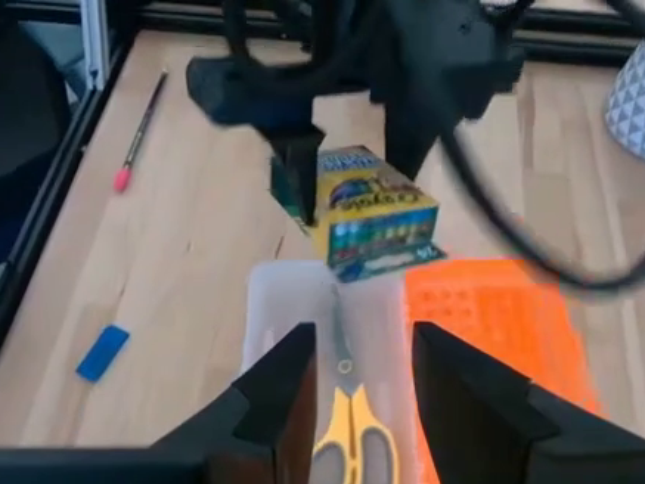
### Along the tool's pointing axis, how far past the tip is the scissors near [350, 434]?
211 millimetres

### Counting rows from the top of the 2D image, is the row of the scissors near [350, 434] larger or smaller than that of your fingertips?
larger

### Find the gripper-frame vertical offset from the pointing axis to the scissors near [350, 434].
203 millimetres down

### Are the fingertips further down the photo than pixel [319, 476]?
no

